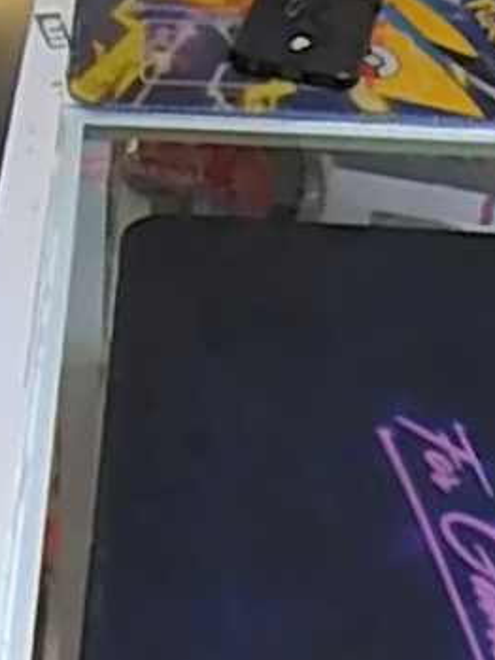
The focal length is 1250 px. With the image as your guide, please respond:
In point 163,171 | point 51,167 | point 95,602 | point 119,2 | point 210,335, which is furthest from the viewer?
point 163,171

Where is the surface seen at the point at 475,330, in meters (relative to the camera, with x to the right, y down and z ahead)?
(0.102, 0.000, 0.556)

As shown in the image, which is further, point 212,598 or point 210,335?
point 210,335

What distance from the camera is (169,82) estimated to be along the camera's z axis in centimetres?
69.3

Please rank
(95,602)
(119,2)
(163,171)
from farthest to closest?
(163,171) > (119,2) > (95,602)

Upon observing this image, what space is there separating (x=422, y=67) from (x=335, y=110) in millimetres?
81

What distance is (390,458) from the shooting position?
0.497 metres

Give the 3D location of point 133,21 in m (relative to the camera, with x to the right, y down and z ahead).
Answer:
(-0.069, -0.185, 0.737)

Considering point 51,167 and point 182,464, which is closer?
point 182,464

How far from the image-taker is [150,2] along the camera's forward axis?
2.470ft

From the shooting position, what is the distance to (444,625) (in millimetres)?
446

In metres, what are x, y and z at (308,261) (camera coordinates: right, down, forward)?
(0.029, -0.032, 0.584)

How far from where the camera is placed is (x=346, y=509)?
0.482m

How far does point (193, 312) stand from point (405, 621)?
6.72 inches

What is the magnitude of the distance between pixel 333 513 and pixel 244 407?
61 mm

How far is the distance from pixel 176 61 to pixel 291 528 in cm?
33.3

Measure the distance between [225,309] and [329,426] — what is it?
0.080 m

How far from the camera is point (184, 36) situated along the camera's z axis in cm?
72.8

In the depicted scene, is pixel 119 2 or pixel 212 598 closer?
pixel 212 598

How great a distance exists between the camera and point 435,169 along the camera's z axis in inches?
36.95

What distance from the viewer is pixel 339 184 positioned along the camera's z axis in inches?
37.09

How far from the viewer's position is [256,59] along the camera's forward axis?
69.7 cm

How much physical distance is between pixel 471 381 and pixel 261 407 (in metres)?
0.094
